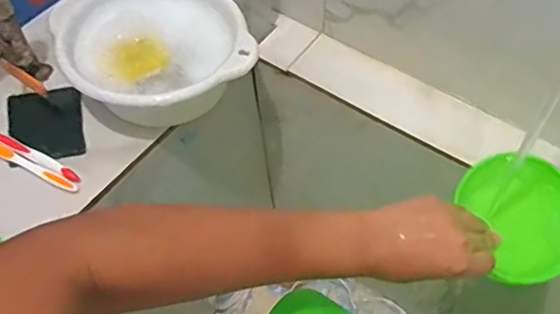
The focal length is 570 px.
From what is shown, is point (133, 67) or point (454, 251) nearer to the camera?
point (454, 251)

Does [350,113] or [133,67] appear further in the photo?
[350,113]

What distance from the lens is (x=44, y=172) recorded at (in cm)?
64.7

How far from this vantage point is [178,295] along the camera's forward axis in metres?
0.376

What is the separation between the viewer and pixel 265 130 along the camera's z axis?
821 mm

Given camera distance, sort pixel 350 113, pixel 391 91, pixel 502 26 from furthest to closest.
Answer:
1. pixel 350 113
2. pixel 391 91
3. pixel 502 26

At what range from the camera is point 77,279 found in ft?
1.040

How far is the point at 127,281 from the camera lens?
336 millimetres

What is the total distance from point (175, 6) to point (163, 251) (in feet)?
1.458

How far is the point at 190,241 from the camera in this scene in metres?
0.361

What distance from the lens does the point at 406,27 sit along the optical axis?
0.685m

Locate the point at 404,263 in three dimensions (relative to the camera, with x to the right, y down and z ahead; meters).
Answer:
(0.098, 0.084, 0.430)

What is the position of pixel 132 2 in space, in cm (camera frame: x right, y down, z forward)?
(-17.0, -17.9, 71.0)

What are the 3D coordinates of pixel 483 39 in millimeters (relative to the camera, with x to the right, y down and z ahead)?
(218, -125, 605)

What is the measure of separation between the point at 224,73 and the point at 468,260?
33.6cm

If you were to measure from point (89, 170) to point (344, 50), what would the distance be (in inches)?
13.96

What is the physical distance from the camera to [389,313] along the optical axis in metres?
0.954

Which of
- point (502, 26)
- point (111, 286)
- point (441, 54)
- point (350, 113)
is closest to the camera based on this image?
point (111, 286)

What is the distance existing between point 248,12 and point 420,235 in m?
0.419

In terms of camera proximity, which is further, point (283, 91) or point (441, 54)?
point (283, 91)

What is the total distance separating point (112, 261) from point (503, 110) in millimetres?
459

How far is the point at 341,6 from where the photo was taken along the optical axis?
73.4 cm

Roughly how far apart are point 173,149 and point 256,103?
13.5 centimetres
